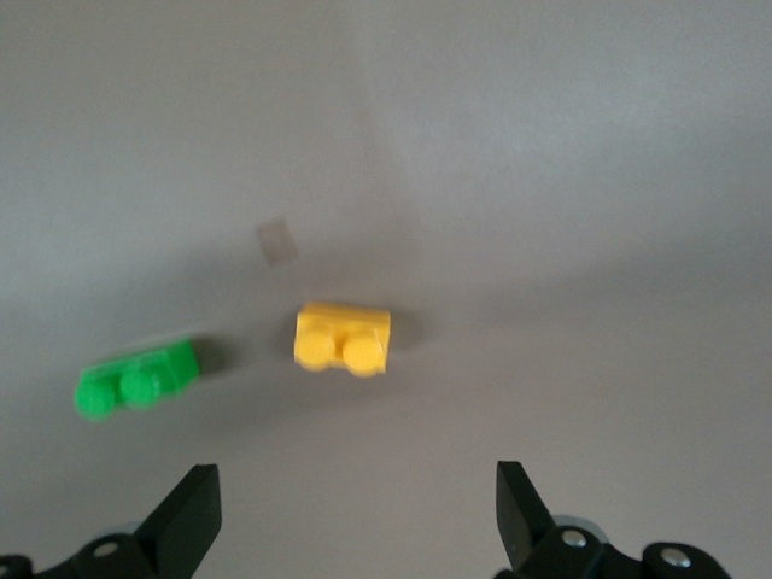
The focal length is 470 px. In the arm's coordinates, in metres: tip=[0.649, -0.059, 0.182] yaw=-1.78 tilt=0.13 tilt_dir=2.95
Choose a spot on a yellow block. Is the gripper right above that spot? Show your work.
Yellow block: at (341, 337)
Spot straight below the gripper: (373, 343)
Offset right in the image ≈ -0.022 m
Offset up in the image ≈ 0.001 m
Image right, in the arm's axes = (cos(yaw), sin(yaw)) = (cos(-1.78), sin(-1.78)) = (-0.208, -0.978)
Image up, in the arm's axes = (-sin(yaw), cos(yaw)) = (0.978, -0.208)
Move = offset right · image right + offset up · image up = -0.022 · (-0.208, -0.978) + 0.001 · (0.978, -0.208) = (0.006, 0.021) m
New position = tip + move = (0.649, -0.059) + (0.006, 0.021) = (0.655, -0.038) m
Length of the move = √(0.006² + 0.021²) = 0.022 m
Lined up (within 0.02 m)? 0.022 ≥ 0.02, so no
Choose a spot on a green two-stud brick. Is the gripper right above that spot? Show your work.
Green two-stud brick: at (135, 380)
Spot straight below the gripper: (373, 343)
Offset right in the image ≈ -0.157 m
Offset up in the image ≈ -0.022 m
Image right, in the arm's axes = (cos(yaw), sin(yaw)) = (cos(-1.78), sin(-1.78)) = (-0.208, -0.978)
Image up, in the arm's axes = (-sin(yaw), cos(yaw)) = (0.978, -0.208)
Move = offset right · image right + offset up · image up = -0.157 · (-0.208, -0.978) + (-0.022) · (0.978, -0.208) = (0.011, 0.158) m
New position = tip + move = (0.649, -0.059) + (0.011, 0.158) = (0.660, 0.099) m
Length of the move = √(0.011² + 0.158²) = 0.158 m
Lined up (within 0.02 m)? 0.158 ≥ 0.02, so no
